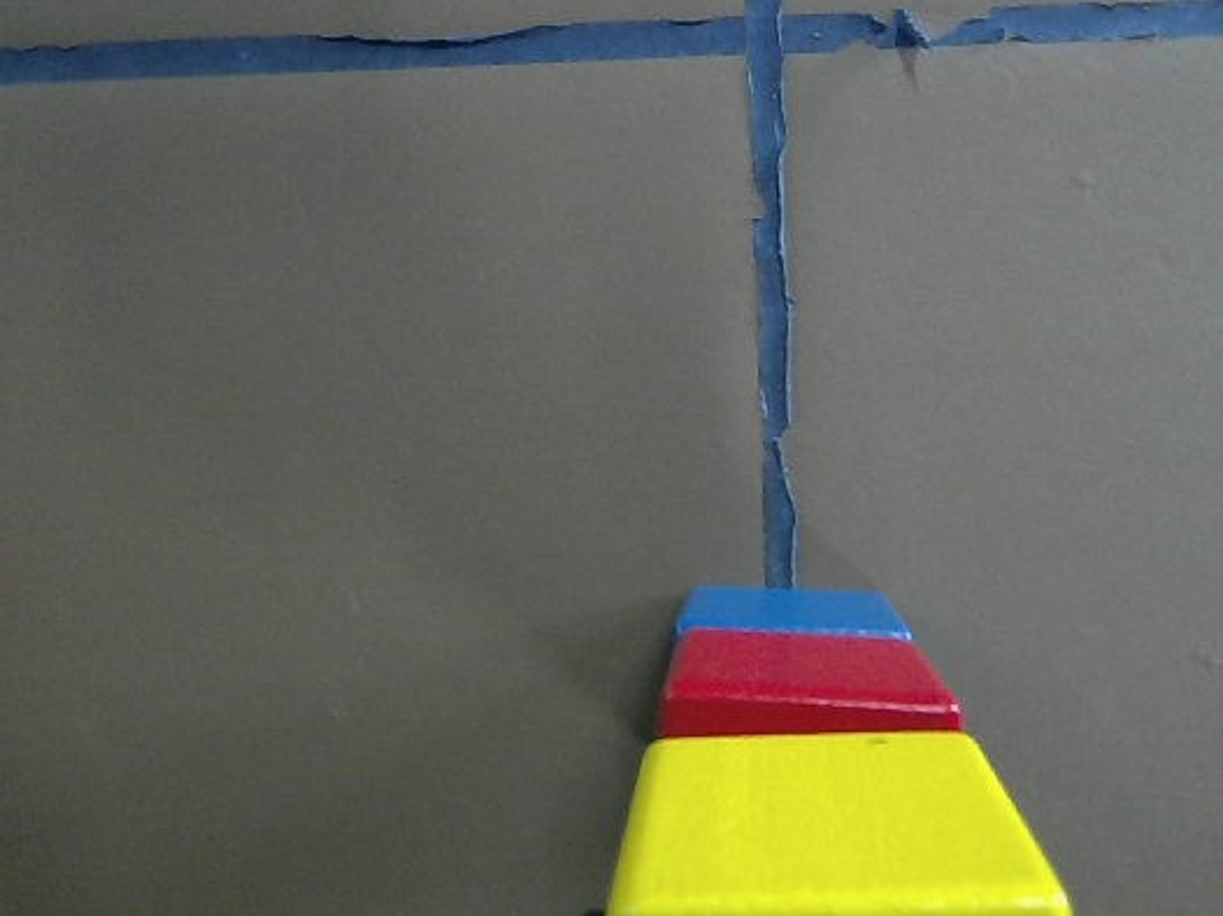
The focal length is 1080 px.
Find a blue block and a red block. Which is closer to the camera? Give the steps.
Blue block: at (714, 607), depth ≈ 24.9 cm
Red block: at (735, 682), depth ≈ 19.4 cm
Comparison: 19.4 < 24.9
Answer: red block
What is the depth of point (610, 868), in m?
0.275
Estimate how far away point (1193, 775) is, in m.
0.276
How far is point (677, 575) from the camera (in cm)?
27.7
